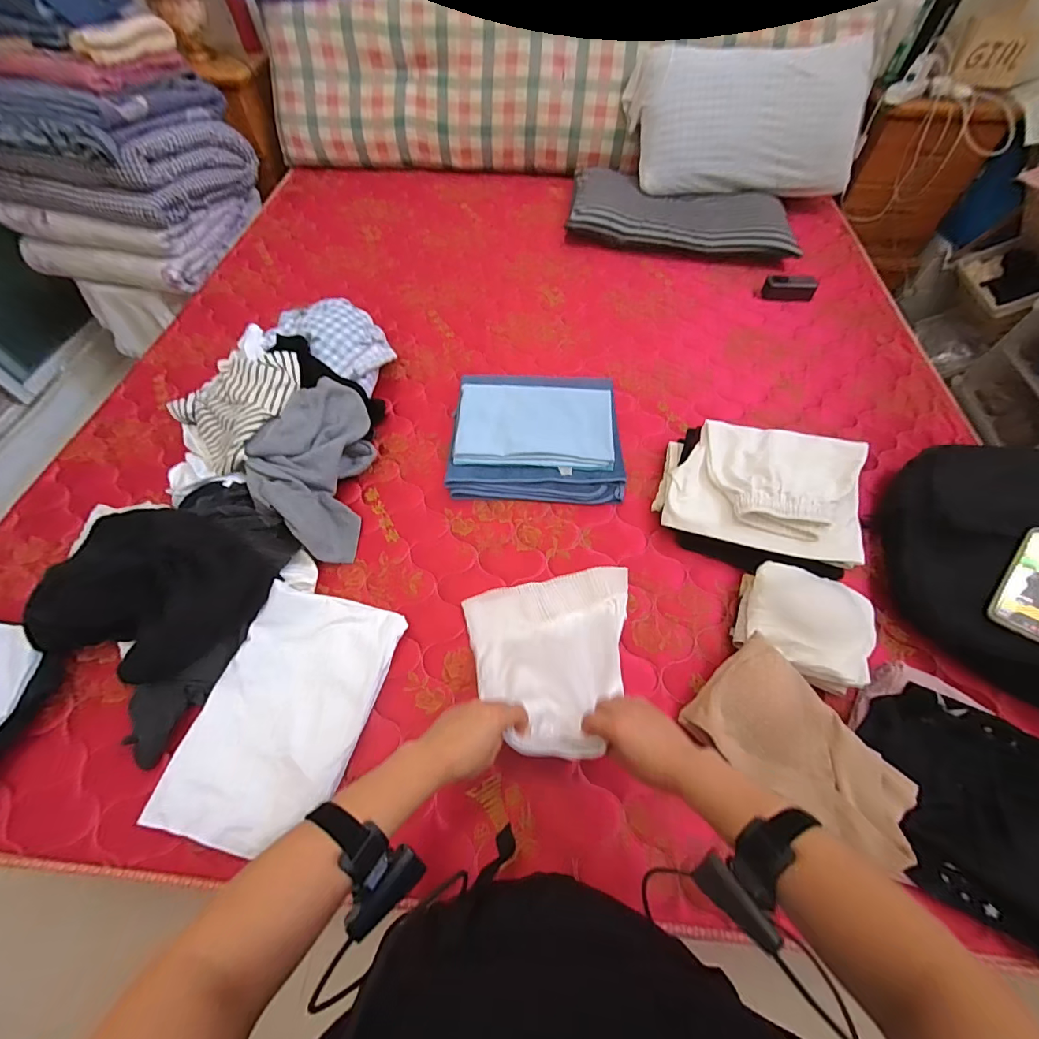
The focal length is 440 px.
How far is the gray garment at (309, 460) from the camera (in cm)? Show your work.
Opposite edges: (323, 377), (324, 564)
Real size ≈ 35.6 cm
Size in pixels = √((324 − 323)² + (564 − 377)²) = 187 px
Depth = focal length × real size ÷ size in pixels = 440 × 35.6 ÷ 187 = 83.8 cm
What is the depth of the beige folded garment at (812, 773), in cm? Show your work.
Opposite edges: (704, 682), (916, 863)
Real size ≈ 38.5 cm
Size in pixels = √((916 − 704)² + (863 − 682)²) = 279 px
Depth = focal length × real size ÷ size in pixels = 440 × 38.5 ÷ 279 = 60.7 cm
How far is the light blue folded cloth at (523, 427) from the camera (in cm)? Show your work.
Opposite edges: (455, 421), (613, 433)
Real size ≈ 32.4 cm
Size in pixels = √((613 − 455)² + (433 − 421)²) = 158 px
Depth = focal length × real size ÷ size in pixels = 440 × 32.4 ÷ 158 = 90.2 cm
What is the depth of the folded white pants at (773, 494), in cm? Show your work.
Opposite edges: (655, 498), (861, 530)
Real size ≈ 36.5 cm
Size in pixels = √((861 − 655)² + (530 − 498)²) = 208 px
Depth = focal length × real size ÷ size in pixels = 440 × 36.5 ÷ 208 = 77.2 cm
